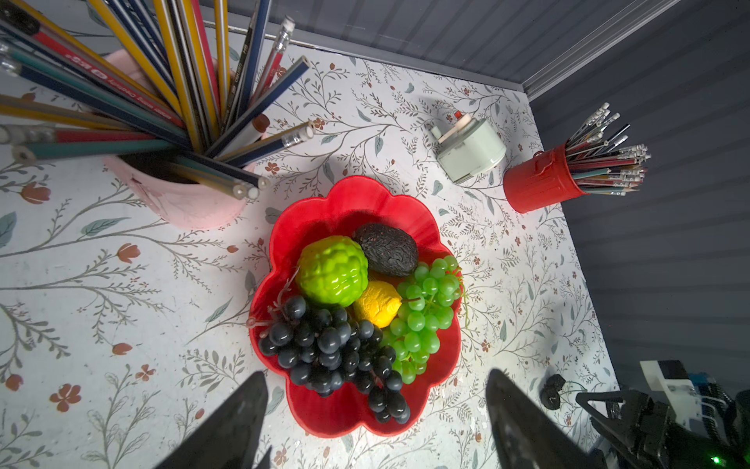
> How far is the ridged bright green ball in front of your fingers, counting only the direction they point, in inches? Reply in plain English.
Depth-wise, along the approach, the ridged bright green ball lies in front of the fingers by 5.7 inches.
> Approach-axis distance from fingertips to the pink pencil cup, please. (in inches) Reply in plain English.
Looking down the gripper's axis, the fingertips are behind the pink pencil cup by 4.5 inches.
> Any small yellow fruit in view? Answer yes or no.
Yes.
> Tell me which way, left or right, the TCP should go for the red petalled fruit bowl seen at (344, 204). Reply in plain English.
To bring the tool in line with the red petalled fruit bowl seen at (344, 204), nudge it left.
